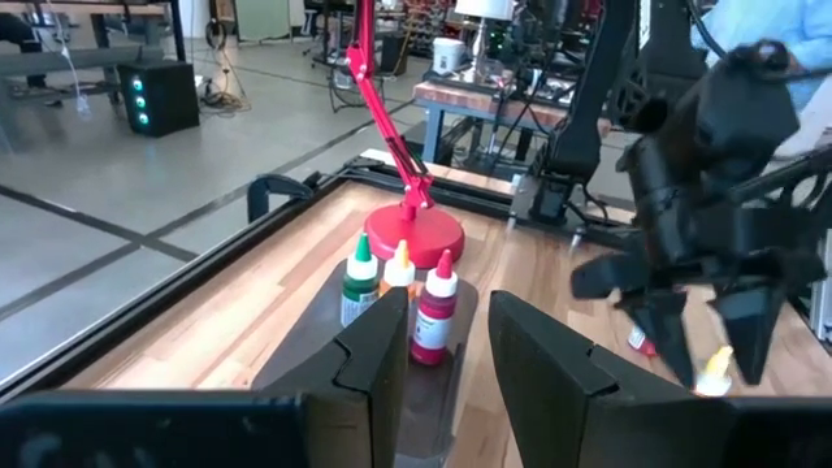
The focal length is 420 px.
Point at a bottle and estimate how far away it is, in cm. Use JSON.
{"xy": [437, 299], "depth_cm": 38.0}
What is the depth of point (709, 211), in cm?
31.0
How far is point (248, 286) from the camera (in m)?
0.492
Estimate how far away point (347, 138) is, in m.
3.864
